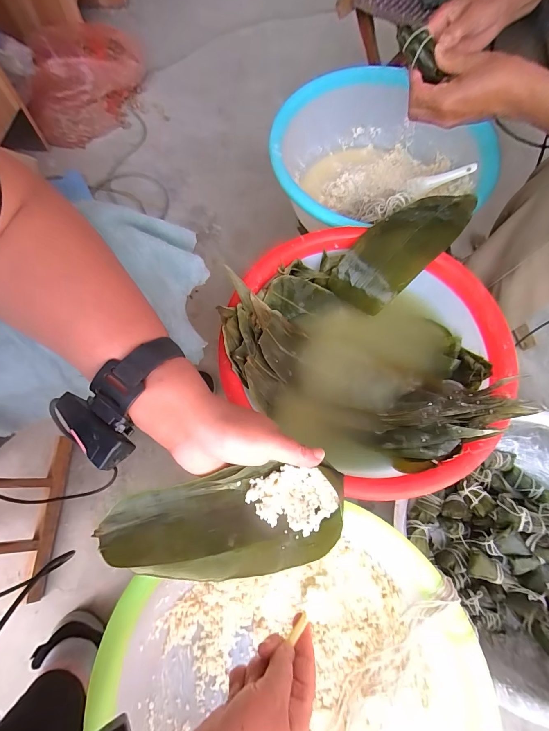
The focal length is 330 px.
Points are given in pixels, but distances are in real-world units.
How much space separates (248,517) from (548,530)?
1.907 ft

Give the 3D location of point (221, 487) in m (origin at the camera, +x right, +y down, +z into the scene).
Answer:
(-0.050, 0.116, 0.297)

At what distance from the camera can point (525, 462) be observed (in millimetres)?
678

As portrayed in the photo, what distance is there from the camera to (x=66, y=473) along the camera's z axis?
0.666 meters

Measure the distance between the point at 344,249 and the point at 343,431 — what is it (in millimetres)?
260

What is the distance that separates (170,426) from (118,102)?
1.454 meters

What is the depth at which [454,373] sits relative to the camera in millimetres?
468

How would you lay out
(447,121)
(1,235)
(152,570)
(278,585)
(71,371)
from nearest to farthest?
1. (1,235)
2. (152,570)
3. (71,371)
4. (278,585)
5. (447,121)

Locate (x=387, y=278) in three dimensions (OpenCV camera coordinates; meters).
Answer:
(0.159, -0.121, 0.480)

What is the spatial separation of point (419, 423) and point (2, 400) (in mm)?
486

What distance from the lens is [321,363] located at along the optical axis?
18.88 inches

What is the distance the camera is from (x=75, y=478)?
2.250 ft

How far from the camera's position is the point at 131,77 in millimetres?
1203

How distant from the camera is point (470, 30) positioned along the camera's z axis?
1.453 ft

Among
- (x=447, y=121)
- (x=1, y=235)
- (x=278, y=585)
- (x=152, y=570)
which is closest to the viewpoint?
(x=1, y=235)

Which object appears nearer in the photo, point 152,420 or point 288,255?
point 152,420

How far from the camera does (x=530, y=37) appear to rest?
1.752ft

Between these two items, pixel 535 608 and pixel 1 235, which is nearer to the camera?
pixel 1 235

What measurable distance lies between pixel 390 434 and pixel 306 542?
7.82 inches

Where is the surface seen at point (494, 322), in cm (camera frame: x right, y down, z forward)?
(27.7, -5.3, 43.1)

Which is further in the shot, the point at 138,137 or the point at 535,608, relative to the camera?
the point at 138,137

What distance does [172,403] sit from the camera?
0.247 meters

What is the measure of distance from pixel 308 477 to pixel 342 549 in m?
0.136
